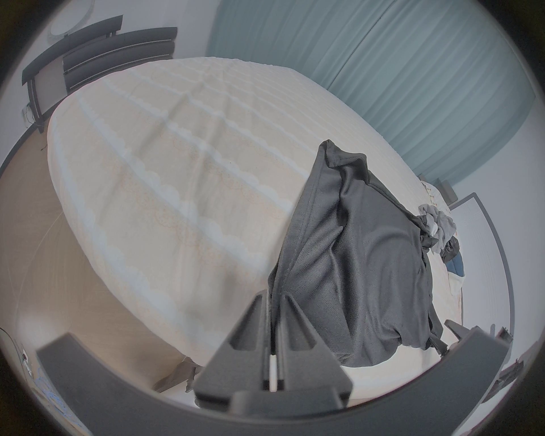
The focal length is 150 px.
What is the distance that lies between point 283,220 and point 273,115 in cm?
23.8

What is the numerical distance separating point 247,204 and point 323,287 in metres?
0.11

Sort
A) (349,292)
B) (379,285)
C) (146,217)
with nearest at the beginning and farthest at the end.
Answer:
(146,217), (349,292), (379,285)

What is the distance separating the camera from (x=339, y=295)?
131 millimetres

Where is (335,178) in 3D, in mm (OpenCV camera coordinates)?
(107, -67, 233)

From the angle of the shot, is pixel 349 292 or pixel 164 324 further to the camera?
pixel 349 292

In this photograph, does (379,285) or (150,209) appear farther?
(379,285)

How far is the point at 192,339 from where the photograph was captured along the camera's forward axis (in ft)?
0.28

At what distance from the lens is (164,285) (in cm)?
9.3

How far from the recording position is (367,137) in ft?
1.83

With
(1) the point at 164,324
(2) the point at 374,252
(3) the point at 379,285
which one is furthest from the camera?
(2) the point at 374,252

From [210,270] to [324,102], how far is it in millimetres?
767

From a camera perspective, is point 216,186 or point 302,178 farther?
point 302,178

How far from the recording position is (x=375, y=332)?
0.13m

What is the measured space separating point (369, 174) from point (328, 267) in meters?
0.27

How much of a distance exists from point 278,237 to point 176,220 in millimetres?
99

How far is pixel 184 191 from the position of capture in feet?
0.43

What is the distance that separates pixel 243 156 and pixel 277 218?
0.10 m

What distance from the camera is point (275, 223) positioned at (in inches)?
6.12

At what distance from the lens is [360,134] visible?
0.51 m

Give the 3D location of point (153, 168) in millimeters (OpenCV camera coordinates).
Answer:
(-127, -53, 126)

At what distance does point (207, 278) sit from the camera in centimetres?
10.9

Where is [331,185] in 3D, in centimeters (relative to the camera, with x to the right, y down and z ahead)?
(9.3, -5.1, 21.9)
